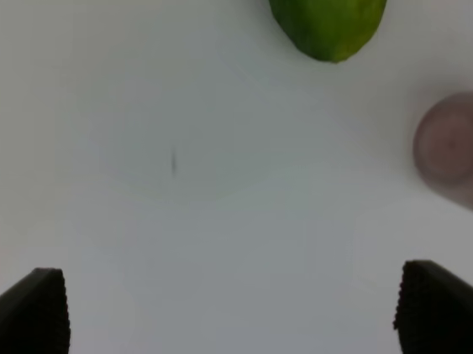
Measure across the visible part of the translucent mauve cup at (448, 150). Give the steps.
True size: about 5.9 cm
Edges: (448, 96), (448, 198)
Size in pixels = 198 - 96 = 102 px
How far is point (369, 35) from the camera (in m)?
0.256
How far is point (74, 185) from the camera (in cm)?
29.1
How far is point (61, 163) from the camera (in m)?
0.289
